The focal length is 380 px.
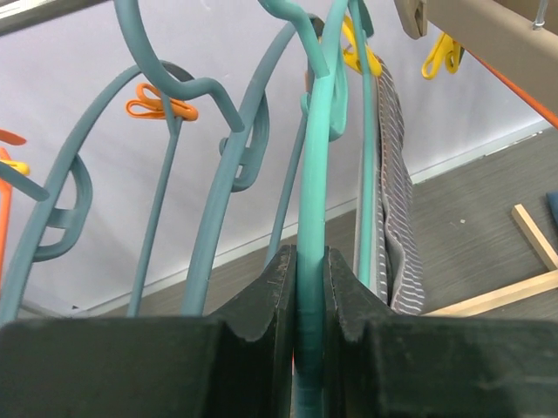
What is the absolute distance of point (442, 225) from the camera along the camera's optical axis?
641mm

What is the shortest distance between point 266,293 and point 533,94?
0.645 ft

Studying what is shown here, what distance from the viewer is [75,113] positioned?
456mm

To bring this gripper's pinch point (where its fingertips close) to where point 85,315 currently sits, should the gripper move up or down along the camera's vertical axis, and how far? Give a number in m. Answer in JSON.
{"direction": "down", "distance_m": 0.184}

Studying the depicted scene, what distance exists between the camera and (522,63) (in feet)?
0.63

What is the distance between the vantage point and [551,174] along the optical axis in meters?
0.64

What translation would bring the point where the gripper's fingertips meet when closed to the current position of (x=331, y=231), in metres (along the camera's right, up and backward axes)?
(0.088, -0.022, -0.544)

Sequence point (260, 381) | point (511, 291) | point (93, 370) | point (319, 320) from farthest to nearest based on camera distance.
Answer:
point (511, 291), point (319, 320), point (260, 381), point (93, 370)

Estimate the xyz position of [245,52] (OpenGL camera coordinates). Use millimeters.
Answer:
(-39, 187, -455)

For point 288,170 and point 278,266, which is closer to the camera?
point 278,266

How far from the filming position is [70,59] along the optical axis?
41.0 cm

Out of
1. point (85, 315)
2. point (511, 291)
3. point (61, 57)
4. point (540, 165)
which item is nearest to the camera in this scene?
point (61, 57)

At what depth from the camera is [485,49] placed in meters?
0.21

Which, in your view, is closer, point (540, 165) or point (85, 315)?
point (540, 165)

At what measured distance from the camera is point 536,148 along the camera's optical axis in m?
0.67

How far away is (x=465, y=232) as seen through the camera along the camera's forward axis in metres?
0.62

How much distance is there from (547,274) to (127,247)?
0.66m

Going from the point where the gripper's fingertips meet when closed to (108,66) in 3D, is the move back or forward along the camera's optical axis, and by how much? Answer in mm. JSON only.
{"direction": "forward", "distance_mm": 276}

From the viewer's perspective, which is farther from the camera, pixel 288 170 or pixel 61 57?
pixel 288 170

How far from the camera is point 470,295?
0.56m

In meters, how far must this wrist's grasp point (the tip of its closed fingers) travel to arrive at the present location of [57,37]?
0.38

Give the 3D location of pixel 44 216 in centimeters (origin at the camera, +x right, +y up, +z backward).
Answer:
(-11.2, -0.4, -19.0)

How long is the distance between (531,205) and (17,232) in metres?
0.81

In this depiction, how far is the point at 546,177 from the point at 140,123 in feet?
2.21

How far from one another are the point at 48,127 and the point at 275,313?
479mm

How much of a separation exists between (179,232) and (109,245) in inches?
4.34

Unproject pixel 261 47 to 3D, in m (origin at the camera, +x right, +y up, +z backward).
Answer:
(-0.020, 0.194, -0.456)
